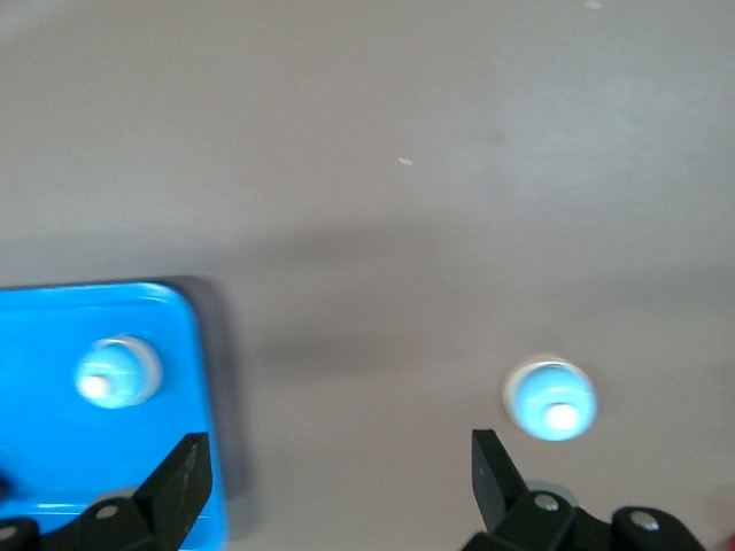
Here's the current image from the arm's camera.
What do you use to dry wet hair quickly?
A hair dryer
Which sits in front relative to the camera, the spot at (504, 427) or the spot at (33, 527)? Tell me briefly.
Going with the spot at (33, 527).
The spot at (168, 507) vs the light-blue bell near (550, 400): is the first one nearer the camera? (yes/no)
yes
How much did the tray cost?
The photo can't tell me its price.
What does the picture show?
Black gripper fingers are seen over a grey surface with a blue tray and two small round light-blue objects, one in the tray and one outside it.
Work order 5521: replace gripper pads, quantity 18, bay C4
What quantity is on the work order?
18 gripper pads
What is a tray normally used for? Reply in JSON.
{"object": "tray", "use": "holding or carrying items"}
